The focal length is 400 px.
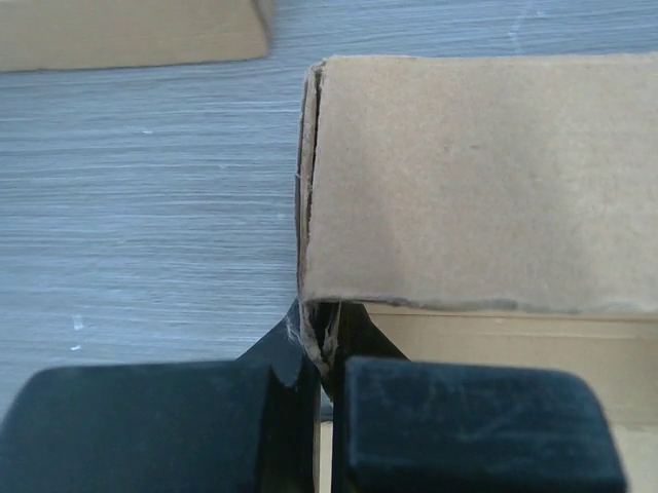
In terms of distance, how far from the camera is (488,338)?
23.6cm

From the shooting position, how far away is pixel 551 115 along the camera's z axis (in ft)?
0.280

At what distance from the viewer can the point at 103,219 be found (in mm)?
288

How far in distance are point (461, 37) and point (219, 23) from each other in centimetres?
16.3

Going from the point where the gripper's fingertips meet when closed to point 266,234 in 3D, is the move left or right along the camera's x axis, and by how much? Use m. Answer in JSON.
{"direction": "left", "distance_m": 0.040}

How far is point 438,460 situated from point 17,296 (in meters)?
0.348

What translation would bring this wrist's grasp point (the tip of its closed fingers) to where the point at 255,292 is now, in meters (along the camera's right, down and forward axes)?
(-0.047, 0.012, 0.117)

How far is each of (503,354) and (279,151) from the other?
193 millimetres

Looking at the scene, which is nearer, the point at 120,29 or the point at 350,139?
the point at 350,139

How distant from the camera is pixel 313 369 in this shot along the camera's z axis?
0.082 m

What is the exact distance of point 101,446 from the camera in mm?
31

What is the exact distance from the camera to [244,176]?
10.99 inches

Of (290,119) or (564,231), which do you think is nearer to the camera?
(564,231)

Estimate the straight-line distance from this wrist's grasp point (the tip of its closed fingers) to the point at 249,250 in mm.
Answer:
133

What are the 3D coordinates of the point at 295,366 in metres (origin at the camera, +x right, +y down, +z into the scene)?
(-0.007, 0.023, 0.079)

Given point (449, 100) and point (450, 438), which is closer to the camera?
point (450, 438)

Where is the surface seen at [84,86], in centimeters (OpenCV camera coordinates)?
(-18.8, -12.4, 30.5)

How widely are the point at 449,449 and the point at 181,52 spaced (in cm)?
31.9

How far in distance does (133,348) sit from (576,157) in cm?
27.8

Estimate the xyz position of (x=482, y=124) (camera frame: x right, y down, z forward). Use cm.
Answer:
(3.2, -2.6, 8.5)

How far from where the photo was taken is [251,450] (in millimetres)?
37

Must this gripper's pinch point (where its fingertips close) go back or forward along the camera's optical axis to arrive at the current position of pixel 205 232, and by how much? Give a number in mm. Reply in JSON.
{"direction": "forward", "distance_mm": 127}

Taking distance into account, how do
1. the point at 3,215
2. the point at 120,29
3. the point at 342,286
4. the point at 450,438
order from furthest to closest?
the point at 3,215, the point at 120,29, the point at 342,286, the point at 450,438

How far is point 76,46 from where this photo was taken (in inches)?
11.20

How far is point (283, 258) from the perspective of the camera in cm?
26.8

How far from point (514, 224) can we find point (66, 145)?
13.03 inches

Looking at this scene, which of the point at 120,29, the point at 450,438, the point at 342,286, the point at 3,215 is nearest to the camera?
the point at 450,438
